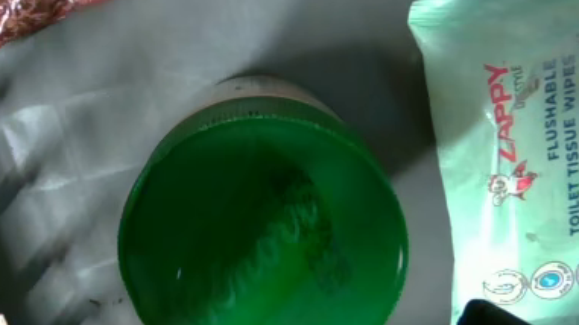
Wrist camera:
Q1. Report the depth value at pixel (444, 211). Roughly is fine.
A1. 20 cm

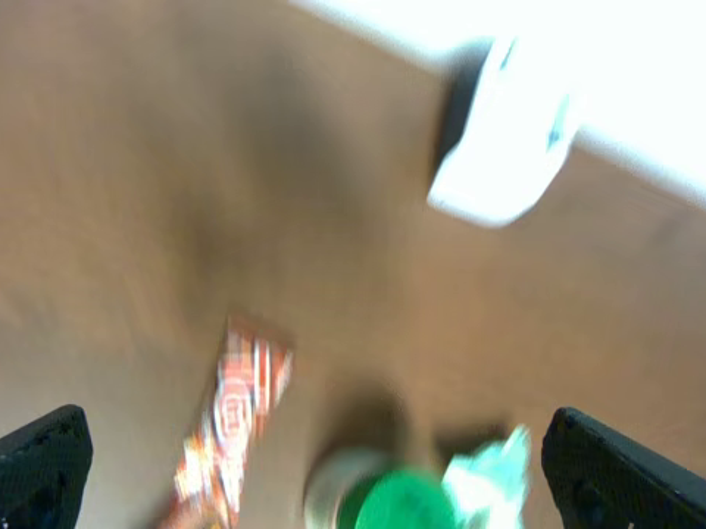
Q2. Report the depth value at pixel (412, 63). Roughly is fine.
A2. 48 cm

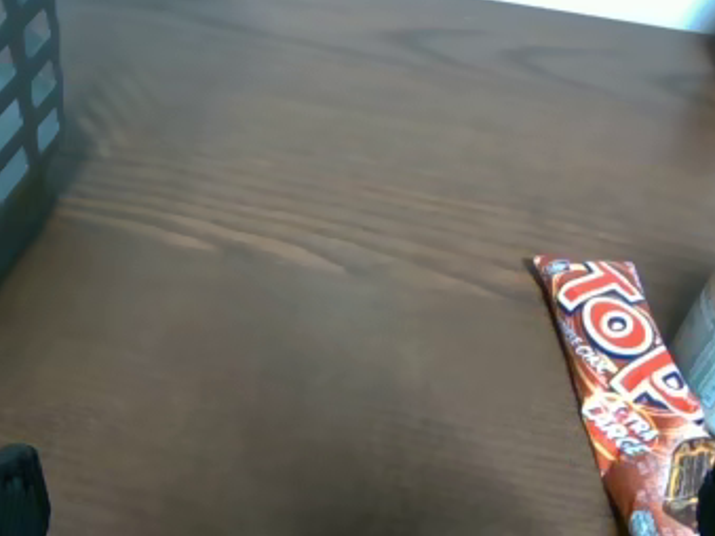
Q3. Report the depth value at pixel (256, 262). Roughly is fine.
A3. 32 cm

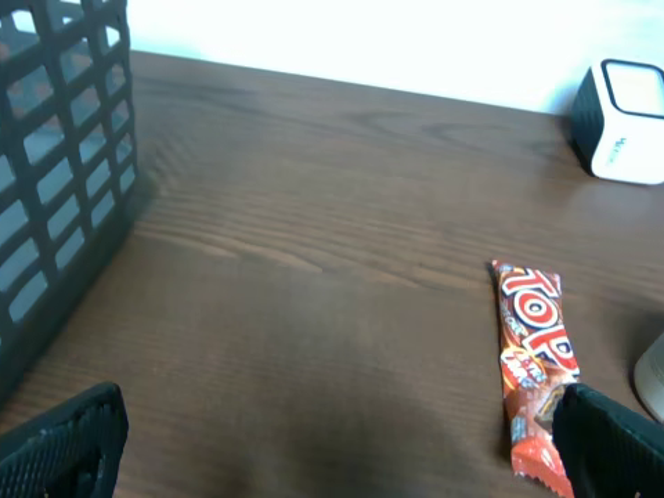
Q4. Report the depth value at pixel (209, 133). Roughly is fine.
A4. 45 cm

